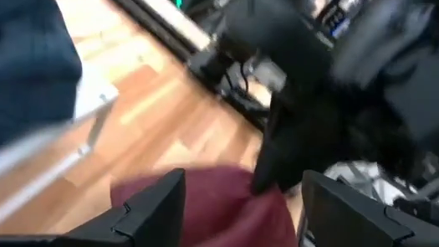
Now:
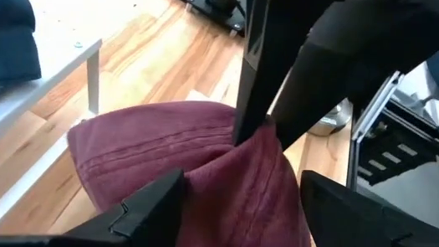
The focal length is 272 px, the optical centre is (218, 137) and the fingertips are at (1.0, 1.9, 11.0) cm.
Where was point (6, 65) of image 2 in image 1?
[51, 108]
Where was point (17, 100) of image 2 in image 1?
[46, 133]
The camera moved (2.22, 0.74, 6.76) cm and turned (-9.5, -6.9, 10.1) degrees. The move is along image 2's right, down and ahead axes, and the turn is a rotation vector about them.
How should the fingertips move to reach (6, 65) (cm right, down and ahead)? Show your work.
Match in image 1: (51, 108)
Lens distortion: small
With the camera's turn undone = (51, 108) rotated by (9.5, 6.9, -10.1) degrees = (84, 91)
Parallax in x = 84 - 6 = 78 px
Pixels from centre = 84 - 218 = -134 px
Depth = (focal length * move right - pixels from centre * move ahead) / parallax = (272 * 2.22 - (-134) * 6.76) / 78 = (603.84 - (-905.84)) / 78 = 1509.68 / 78 = 19.4 cm
Right of the camera ~ -15.4 cm
Down from the camera ~ -5.2 cm
From the fingertips = (right, down, depth) - fingertips = (-15.4, -5.2, 19.4) - (1.0, 1.9, 11.0) = (-16.4, -7.1, 8.4) cm
Would closing now pinch that exact spot? no
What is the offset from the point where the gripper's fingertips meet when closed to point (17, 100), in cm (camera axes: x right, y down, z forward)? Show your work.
Match in image 1: (46, 133)
Lens distortion: small
With the camera's turn undone = (46, 133) rotated by (9.5, 6.9, -10.1) degrees = (86, 115)
Parallax in x = 86 - 17 = 69 px
Pixels from centre = 86 - 218 = -132 px
Depth = (focal length * move right - pixels from centre * move ahead) / parallax = (272 * 2.22 - (-132) * 6.76) / 69 = (603.84 - (-892.32)) / 69 = 1496.16 / 69 = 21.7 cm
Right of the camera ~ -16.2 cm
Down from the camera ~ -3.0 cm
From the fingertips = (right, down, depth) - fingertips = (-16.2, -3.0, 21.7) - (1.0, 1.9, 11.0) = (-17.2, -4.9, 10.7) cm
Would closing now pinch that exact spot? no
